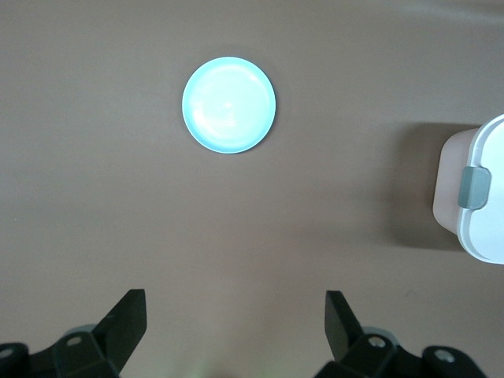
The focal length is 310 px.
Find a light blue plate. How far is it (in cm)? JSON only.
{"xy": [228, 98], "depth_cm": 61.0}
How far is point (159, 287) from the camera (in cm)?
68.4
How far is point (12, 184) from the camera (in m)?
0.668
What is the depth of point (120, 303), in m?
0.134
